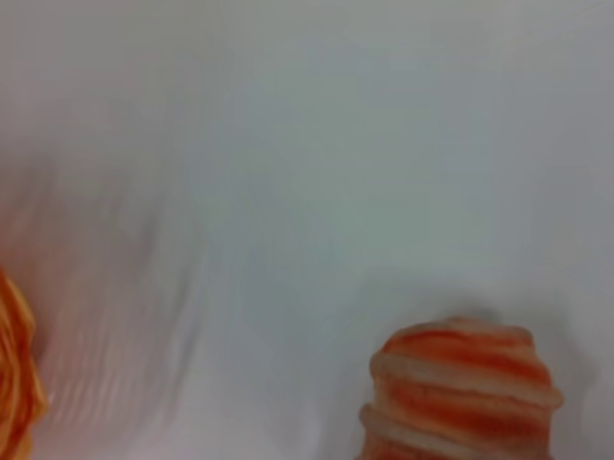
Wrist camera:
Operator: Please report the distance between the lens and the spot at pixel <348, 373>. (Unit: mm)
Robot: 218 millimetres
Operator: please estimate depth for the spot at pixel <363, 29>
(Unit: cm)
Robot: 25 centimetres
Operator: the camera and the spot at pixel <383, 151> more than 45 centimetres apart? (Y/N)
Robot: N
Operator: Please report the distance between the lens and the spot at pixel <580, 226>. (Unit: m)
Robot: 0.22 metres
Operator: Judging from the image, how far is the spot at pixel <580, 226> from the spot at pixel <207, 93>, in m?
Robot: 0.16 metres
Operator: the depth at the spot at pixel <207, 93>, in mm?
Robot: 250 millimetres
